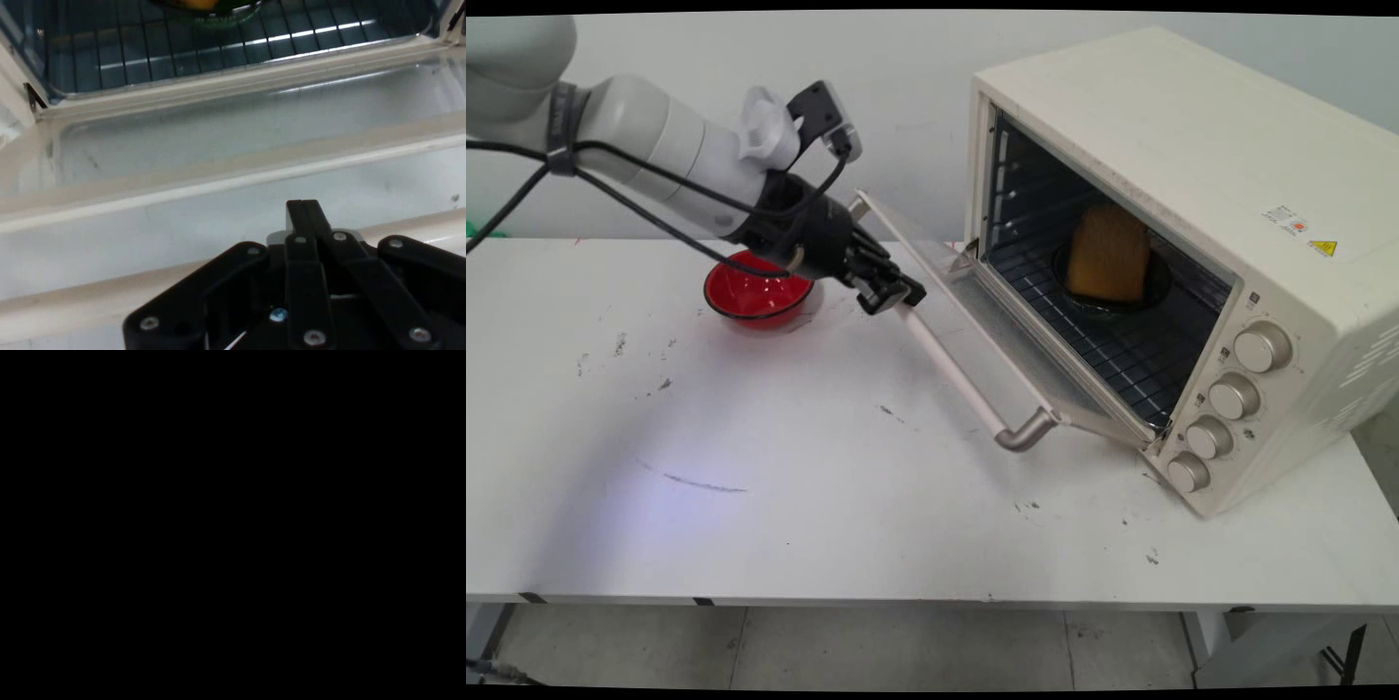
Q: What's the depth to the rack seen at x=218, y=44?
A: I'd estimate 46 centimeters.
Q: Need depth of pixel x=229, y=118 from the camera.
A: It's 45 centimeters away.
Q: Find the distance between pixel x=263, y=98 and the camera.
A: It's 46 centimeters away.
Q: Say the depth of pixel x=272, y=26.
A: I'd estimate 47 centimeters.
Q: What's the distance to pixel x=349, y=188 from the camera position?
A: It's 42 centimeters away.
